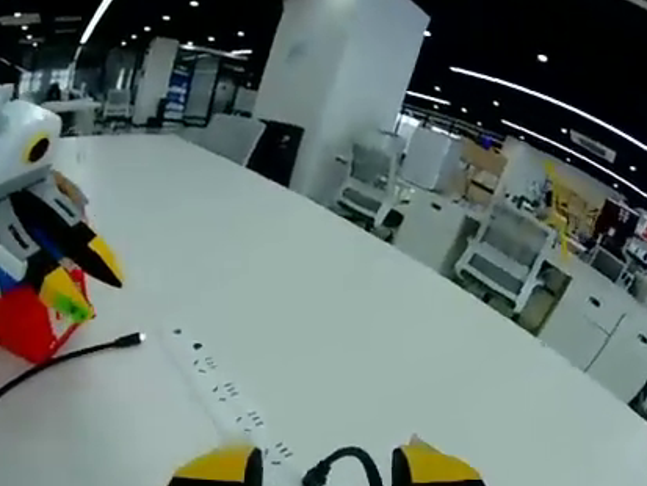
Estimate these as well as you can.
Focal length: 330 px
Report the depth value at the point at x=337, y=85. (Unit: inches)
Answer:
It's 95.5 inches away.
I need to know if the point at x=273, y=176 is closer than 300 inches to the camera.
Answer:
yes
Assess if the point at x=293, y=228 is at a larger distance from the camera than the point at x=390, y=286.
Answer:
yes
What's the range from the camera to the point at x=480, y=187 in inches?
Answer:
Roughly 100.3 inches.
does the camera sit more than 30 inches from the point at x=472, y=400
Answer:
no
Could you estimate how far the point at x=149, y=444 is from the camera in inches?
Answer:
Estimated at 8.1 inches.
